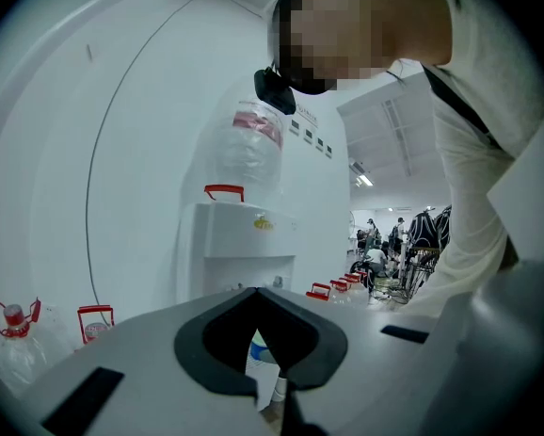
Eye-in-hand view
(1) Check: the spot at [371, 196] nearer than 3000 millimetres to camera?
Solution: No.
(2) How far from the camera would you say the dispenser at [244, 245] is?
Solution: 28.7 centimetres.
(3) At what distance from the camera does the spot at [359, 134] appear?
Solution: 328.0 centimetres.
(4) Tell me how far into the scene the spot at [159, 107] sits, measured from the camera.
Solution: 34.8 centimetres.
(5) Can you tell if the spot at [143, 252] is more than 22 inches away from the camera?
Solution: No.
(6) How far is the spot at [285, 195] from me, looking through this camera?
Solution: 75.5 centimetres.
